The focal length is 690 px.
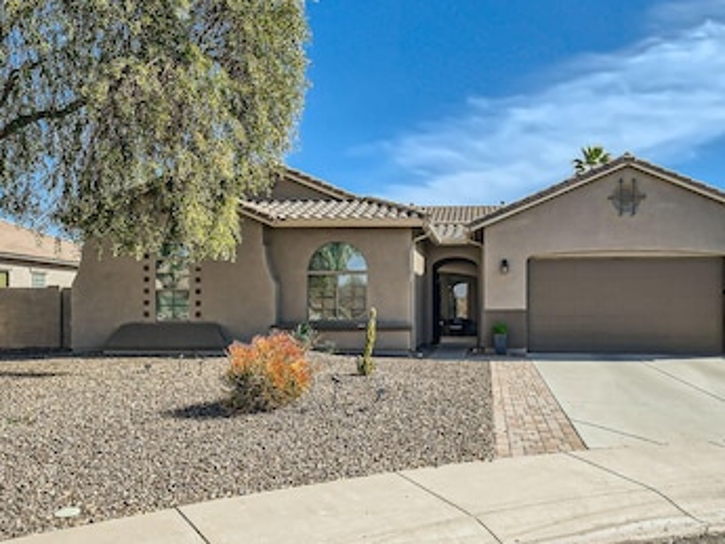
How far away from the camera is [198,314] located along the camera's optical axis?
61.6 feet

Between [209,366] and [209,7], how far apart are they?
6853mm

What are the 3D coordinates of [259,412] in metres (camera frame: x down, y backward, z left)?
(1.88, -9.39, 1.33)

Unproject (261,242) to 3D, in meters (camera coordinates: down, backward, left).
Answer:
(-0.73, -18.41, 2.51)

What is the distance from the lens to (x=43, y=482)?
640 centimetres

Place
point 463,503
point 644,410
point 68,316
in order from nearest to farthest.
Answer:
point 463,503
point 644,410
point 68,316

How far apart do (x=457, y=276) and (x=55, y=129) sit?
1837 cm

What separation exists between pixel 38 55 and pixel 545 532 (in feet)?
36.3

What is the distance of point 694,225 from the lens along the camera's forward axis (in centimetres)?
1755

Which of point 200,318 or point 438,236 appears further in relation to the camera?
point 438,236

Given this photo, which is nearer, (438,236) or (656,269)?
(656,269)

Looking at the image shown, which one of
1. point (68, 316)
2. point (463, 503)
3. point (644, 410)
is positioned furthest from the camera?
point (68, 316)

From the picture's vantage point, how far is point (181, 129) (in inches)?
493

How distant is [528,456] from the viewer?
703 centimetres

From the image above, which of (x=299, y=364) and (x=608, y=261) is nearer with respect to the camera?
(x=299, y=364)

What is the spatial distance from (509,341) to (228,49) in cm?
1017

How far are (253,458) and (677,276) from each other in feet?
47.5

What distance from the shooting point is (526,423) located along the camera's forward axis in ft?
29.1

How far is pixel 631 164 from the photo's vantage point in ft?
58.2

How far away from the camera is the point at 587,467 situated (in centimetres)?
655

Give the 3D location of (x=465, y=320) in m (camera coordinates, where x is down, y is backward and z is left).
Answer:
(2.14, -29.99, -4.56)

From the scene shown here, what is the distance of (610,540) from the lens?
479 cm

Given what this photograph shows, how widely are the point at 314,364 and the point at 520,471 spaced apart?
697cm
